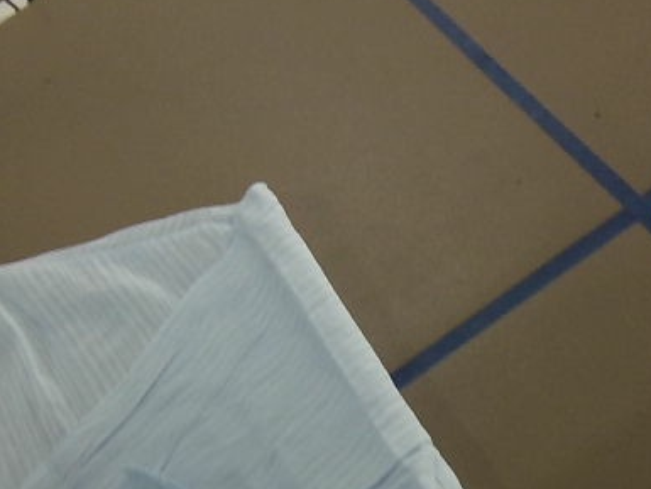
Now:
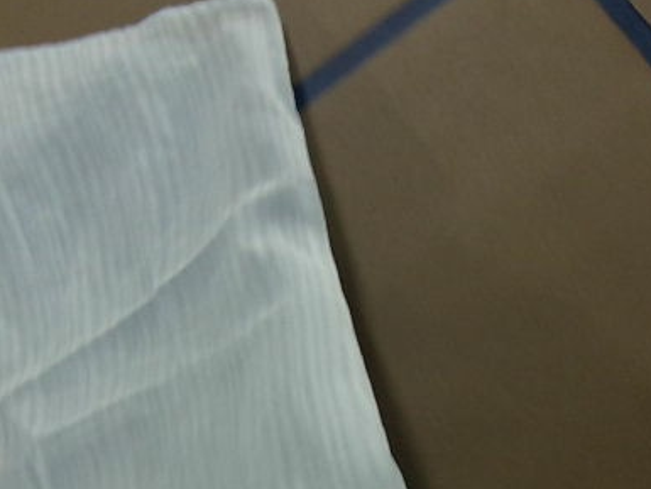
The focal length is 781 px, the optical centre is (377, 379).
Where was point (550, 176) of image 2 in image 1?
out of view
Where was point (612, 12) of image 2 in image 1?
out of view
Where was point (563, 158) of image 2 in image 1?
out of view
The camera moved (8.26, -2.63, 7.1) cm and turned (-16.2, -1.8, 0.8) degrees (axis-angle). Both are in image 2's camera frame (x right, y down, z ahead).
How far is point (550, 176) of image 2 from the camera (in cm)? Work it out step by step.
In image 1: out of view, so can't triangulate
Estimated depth ≈ 25.7 cm
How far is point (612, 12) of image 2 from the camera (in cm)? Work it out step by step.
In image 1: out of view, so can't triangulate
Estimated depth ≈ 25.8 cm
